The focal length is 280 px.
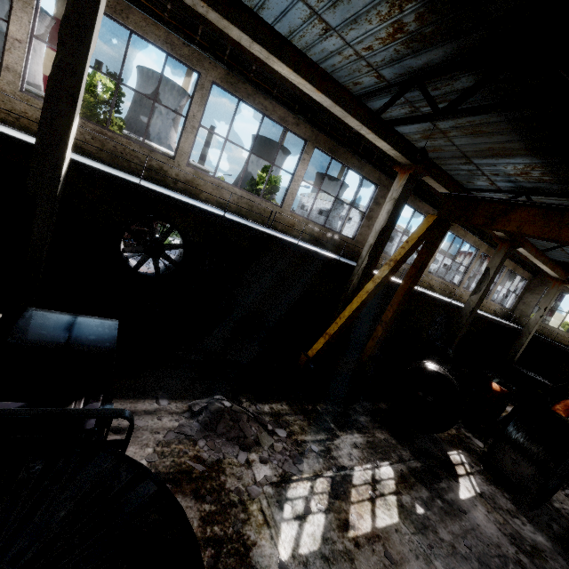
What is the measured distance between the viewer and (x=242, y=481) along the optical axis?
202 inches

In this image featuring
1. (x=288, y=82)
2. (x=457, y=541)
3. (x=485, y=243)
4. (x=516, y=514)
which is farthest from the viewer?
(x=485, y=243)

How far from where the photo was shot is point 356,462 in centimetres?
675

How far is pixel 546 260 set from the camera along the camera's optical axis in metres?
15.7

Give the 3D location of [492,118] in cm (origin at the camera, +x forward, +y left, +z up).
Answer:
(841, -613, 490)

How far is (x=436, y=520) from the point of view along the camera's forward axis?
605 cm

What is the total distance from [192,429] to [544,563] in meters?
8.05

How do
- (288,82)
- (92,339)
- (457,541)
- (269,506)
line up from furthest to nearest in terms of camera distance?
(288,82) → (457,541) → (269,506) → (92,339)

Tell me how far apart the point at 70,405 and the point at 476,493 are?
9446mm

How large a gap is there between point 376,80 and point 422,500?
11.4m

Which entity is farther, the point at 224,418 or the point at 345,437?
the point at 345,437

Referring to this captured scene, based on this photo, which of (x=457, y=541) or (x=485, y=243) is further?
(x=485, y=243)

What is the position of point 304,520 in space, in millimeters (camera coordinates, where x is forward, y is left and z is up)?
(4902, -345, -4067)

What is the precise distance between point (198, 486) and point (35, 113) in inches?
374

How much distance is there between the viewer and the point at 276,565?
13.4 feet

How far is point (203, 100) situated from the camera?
870 centimetres

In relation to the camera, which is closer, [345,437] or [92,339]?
[92,339]

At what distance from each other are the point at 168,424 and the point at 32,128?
8.16 meters

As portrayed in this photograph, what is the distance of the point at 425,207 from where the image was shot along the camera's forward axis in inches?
570

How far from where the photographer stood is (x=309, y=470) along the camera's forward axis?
19.6ft

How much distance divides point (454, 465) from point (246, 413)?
21.4 feet

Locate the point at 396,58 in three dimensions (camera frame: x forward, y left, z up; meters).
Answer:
(7.54, -2.98, 6.00)

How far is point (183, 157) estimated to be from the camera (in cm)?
903
